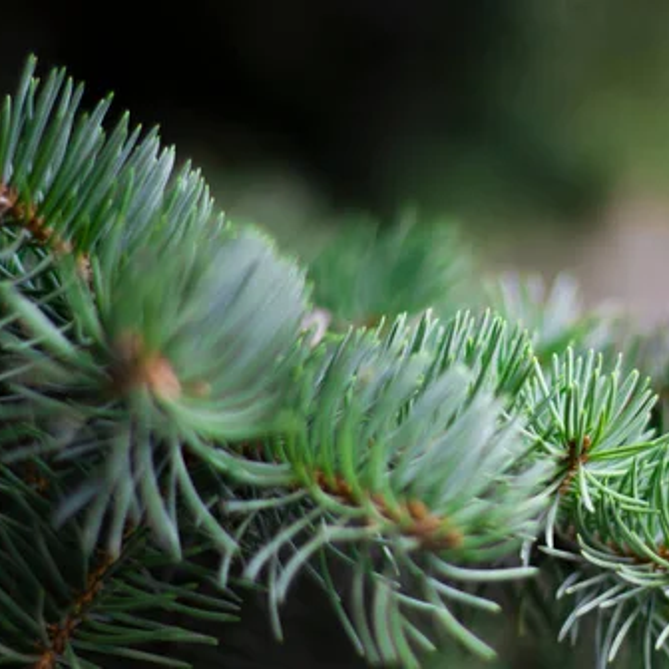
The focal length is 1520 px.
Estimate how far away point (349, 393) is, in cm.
20.4
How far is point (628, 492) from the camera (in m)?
0.227
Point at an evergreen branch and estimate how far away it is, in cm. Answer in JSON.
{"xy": [38, 164], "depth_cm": 21.1}
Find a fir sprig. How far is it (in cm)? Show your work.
Location: (154, 379)
Endpoints: (58, 506), (281, 259)
Size in pixels = √((281 - 58)² + (506 - 259)²) = 333 px
Physical size ≈ 4.1 cm
Depth = focal length · physical size / size in pixels = 1520 · 4.1 / 333 = 18.7 cm
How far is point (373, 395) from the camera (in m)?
0.207
